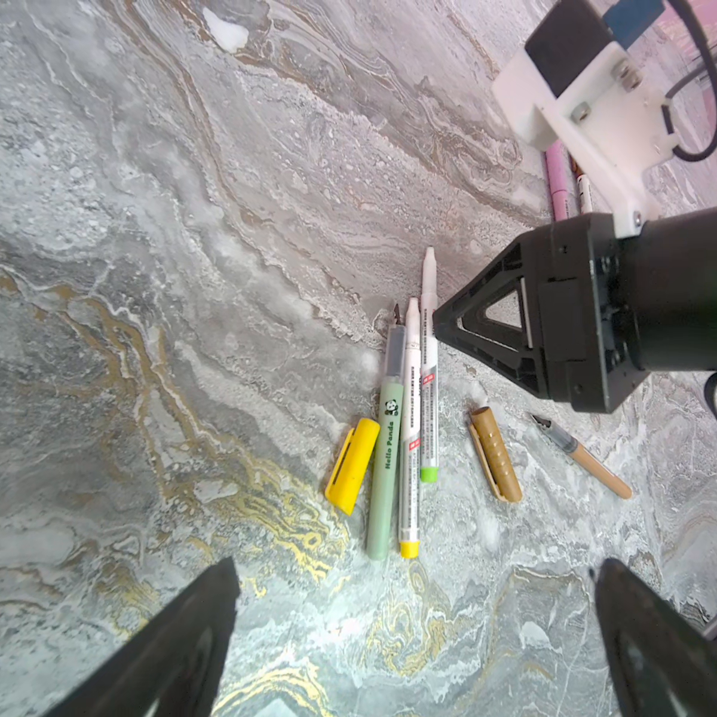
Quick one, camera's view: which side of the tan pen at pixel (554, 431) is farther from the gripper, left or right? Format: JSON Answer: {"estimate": "right"}
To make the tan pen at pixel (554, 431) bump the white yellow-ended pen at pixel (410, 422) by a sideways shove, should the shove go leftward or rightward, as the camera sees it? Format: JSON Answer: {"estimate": "leftward"}
